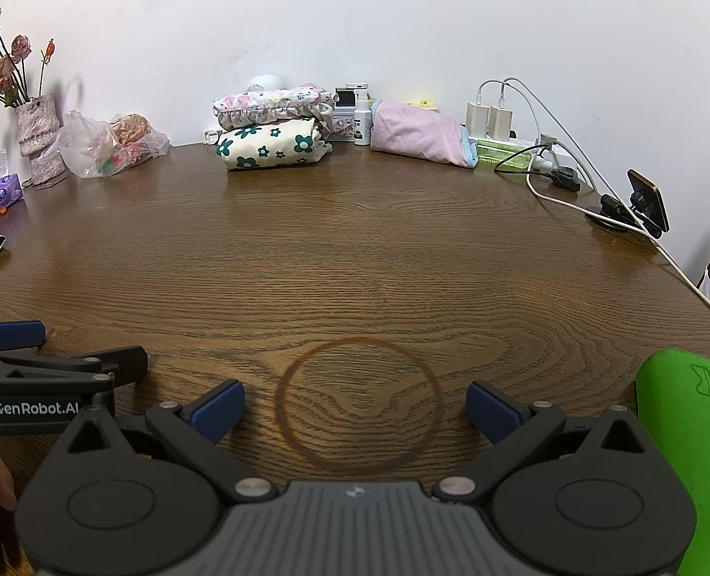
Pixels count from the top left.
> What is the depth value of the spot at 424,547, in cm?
3.8 cm
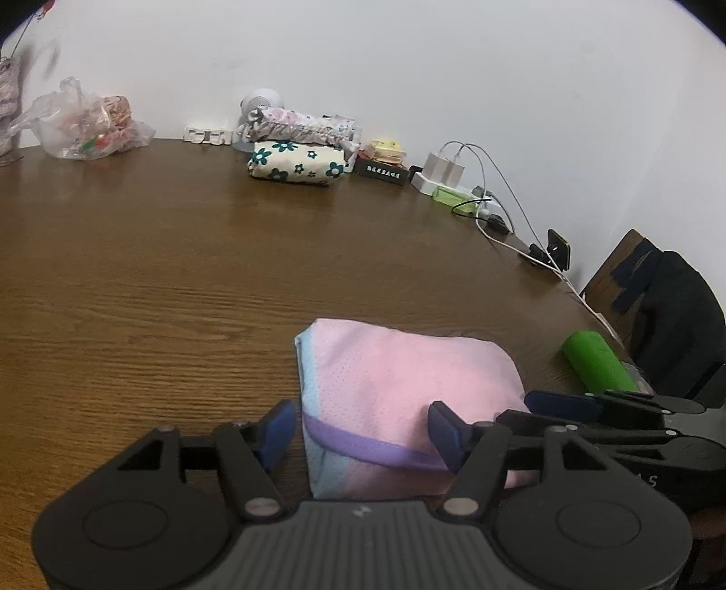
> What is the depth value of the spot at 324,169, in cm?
45.3 cm
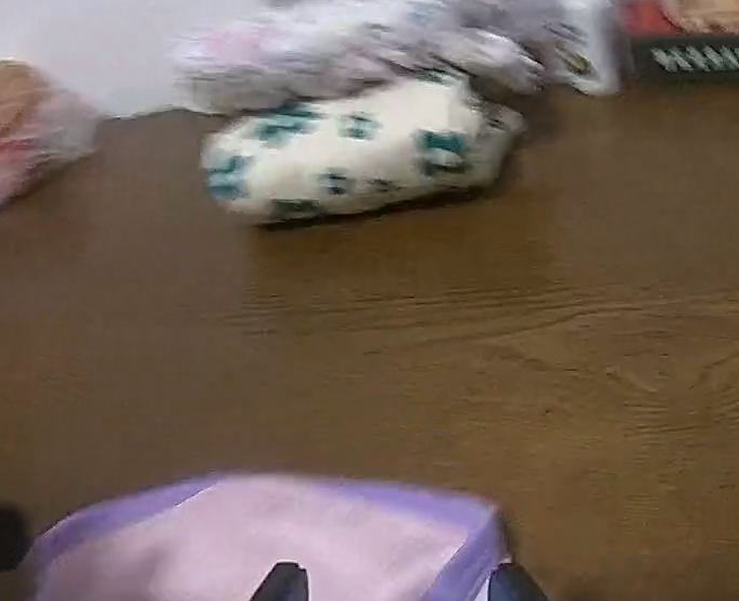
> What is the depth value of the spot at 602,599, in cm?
20.3 cm
